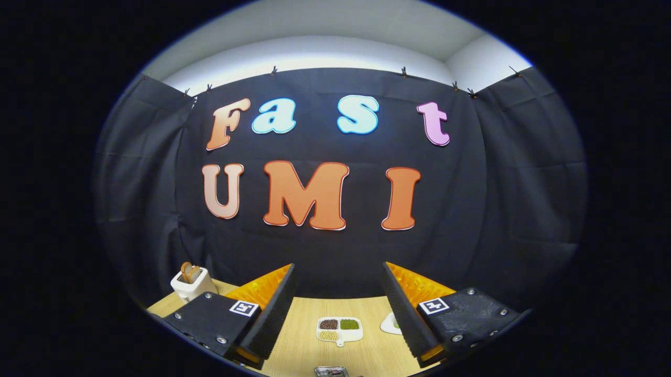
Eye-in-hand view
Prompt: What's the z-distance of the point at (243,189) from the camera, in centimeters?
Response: 69.3 cm

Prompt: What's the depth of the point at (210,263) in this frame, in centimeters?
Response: 78.4 cm

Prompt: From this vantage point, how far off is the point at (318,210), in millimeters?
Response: 680 mm

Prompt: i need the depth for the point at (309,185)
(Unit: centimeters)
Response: 67.2 cm

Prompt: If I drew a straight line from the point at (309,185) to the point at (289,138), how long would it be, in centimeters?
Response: 24.7 cm

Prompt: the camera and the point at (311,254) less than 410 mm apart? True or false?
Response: False

